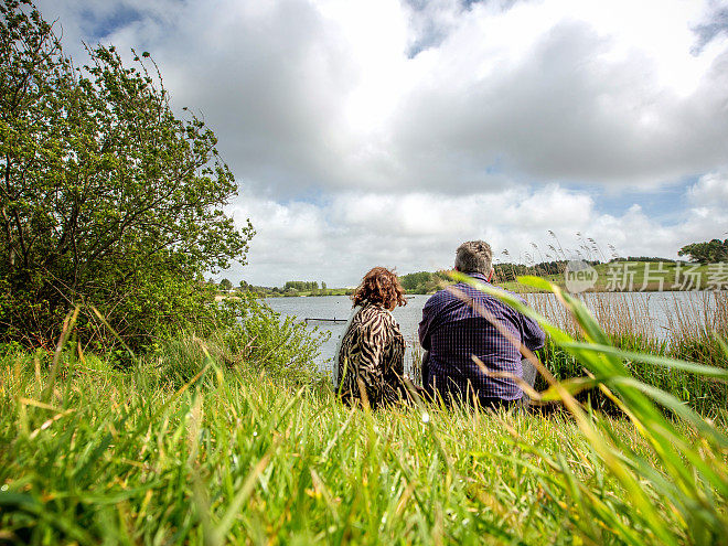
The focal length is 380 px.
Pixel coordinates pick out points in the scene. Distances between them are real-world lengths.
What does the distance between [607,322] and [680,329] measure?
4.21 feet

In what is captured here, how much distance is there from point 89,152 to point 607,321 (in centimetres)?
848

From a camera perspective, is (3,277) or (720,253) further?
(720,253)

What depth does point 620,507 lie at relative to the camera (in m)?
0.71

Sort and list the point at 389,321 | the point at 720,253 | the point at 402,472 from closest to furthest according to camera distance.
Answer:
1. the point at 402,472
2. the point at 389,321
3. the point at 720,253

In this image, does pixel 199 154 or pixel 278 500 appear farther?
pixel 199 154

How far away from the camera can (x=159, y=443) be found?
813 millimetres

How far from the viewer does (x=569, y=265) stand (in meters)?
8.04

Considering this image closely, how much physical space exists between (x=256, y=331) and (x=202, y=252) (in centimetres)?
188

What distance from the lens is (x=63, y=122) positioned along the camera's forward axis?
593cm

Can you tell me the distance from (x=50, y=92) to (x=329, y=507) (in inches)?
319

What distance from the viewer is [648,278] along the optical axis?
8.40m

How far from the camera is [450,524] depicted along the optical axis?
2.42 ft

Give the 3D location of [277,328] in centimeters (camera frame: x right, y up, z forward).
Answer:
(-172, -111, 766)

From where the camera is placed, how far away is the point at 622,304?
638 cm

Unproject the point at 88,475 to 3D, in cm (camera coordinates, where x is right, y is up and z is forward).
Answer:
(-51, -38, 71)

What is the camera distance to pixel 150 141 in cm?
672

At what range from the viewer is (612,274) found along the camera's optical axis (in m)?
7.57

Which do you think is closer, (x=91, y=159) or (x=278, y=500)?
(x=278, y=500)

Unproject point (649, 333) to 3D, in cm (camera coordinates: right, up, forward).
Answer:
(453, -97, 602)

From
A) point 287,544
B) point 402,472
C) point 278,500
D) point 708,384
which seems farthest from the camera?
point 708,384

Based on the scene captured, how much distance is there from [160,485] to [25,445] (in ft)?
0.97

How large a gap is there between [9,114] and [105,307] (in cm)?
311
